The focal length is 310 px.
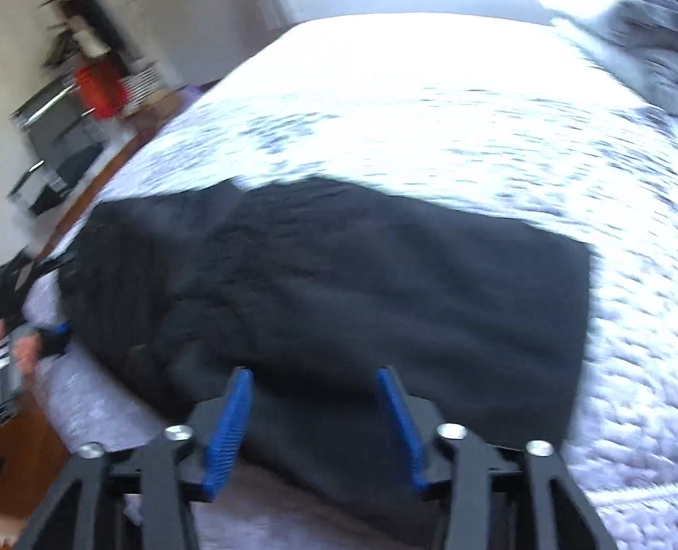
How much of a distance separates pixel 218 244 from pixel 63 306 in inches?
11.83

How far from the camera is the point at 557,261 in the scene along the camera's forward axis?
179 mm

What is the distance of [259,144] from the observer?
1.575 feet

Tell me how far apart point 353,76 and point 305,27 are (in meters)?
0.869

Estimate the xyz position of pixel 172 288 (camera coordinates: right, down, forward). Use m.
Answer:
(-0.147, 0.010, 0.246)

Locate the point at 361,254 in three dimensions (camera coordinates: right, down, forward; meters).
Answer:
(0.016, -0.014, 0.214)

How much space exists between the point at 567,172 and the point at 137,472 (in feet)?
1.523

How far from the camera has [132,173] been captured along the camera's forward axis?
0.580 m

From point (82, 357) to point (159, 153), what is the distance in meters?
0.511

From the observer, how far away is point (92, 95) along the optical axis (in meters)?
1.280

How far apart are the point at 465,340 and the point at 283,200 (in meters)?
0.187

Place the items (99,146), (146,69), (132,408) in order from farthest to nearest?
(146,69) → (99,146) → (132,408)

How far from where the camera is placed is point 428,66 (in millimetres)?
595

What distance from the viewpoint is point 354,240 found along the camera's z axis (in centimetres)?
22.1

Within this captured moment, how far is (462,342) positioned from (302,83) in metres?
0.719

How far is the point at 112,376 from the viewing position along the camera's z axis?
265 mm

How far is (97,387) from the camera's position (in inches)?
10.37

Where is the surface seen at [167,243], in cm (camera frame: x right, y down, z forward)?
(-17.4, -3.4, 28.1)

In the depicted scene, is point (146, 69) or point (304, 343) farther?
point (146, 69)

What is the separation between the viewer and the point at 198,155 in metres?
0.518

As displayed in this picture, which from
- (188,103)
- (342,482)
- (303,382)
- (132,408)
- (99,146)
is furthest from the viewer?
(188,103)

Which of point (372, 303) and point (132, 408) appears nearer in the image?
point (372, 303)

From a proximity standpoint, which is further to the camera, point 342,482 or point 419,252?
point 419,252
